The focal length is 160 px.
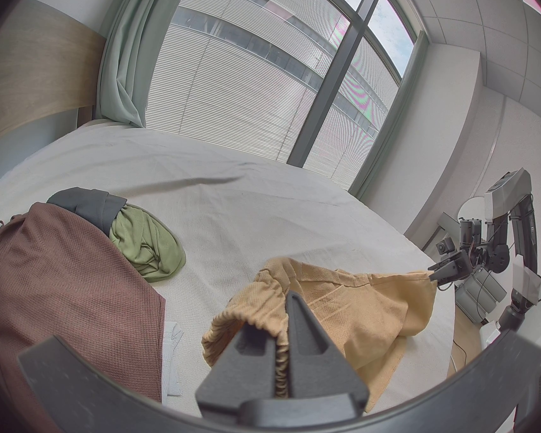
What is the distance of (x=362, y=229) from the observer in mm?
686

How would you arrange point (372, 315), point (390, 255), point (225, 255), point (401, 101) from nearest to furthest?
point (372, 315), point (225, 255), point (390, 255), point (401, 101)

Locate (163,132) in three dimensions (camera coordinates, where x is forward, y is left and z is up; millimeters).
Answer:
(791, 636, 479)

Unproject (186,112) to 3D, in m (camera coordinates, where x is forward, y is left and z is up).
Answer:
(0.879, 0.554, 0.667)

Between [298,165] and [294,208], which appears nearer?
[294,208]

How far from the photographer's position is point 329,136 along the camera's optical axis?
56.32 inches

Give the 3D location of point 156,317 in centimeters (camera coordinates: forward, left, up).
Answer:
(15.0, 13.2, -11.8)

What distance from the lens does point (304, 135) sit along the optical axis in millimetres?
1368

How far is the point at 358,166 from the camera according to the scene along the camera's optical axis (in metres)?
1.85

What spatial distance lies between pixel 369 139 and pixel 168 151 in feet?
6.72

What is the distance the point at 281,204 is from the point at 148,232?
430 mm

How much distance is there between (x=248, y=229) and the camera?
385 millimetres

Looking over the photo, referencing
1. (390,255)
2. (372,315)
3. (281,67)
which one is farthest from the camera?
(281,67)

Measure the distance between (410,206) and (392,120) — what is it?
1.05 metres

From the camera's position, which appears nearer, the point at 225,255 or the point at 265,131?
the point at 225,255

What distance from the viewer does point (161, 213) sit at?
30.7 cm

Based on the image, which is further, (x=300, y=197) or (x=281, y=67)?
(x=281, y=67)

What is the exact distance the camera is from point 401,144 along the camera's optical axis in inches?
60.15

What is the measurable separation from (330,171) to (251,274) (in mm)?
1681

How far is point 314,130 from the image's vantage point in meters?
1.30

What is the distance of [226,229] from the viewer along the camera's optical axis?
35.4cm

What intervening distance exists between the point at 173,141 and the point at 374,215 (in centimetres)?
135.6

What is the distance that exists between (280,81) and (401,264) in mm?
1397
